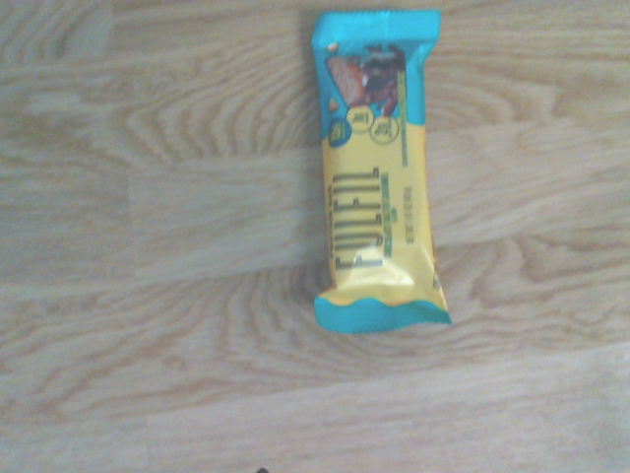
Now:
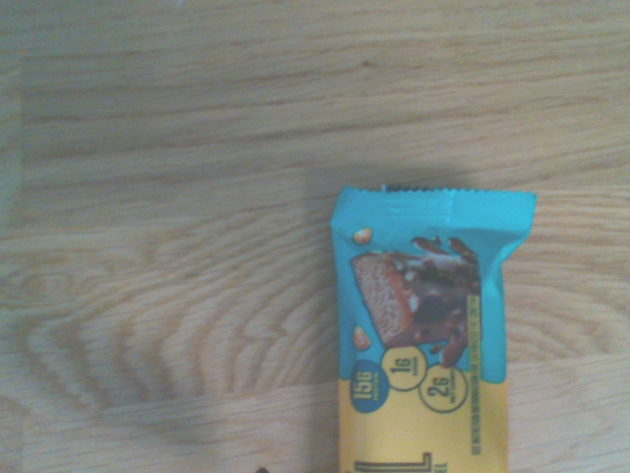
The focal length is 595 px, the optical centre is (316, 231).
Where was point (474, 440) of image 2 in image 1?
[404, 158]
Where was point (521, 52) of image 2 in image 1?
out of view
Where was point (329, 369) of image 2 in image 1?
[315, 136]
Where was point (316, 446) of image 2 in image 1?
[310, 183]
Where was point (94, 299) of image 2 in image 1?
[165, 96]
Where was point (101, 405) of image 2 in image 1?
[174, 160]
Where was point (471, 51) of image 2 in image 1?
out of view
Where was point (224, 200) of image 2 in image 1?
[243, 33]
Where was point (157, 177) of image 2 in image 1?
[199, 20]
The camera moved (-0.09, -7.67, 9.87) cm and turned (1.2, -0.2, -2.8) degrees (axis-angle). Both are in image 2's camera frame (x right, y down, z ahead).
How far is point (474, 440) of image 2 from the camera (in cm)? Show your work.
In image 1: (404, 158)
Lens distortion: small
Corrected for the turn = (404, 158) rotated by (-1.2, 0.2, 2.8) degrees = (409, 175)
Disparity in y = 175 - 440 = -265 px
Pixels from centre = 175 - 231 = -56 px
Depth = (focal length * move down - pixels from centre * move ahead) / disparity = (595 * (-7.67) - (-56) * 9.87) / (-265) = (-4563.65 - (-552.72)) / (-265) = -4010.93 / (-265) = 15.1 cm
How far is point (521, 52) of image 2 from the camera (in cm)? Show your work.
In image 1: out of view, so can't triangulate
Depth by eye ~ 19.0 cm
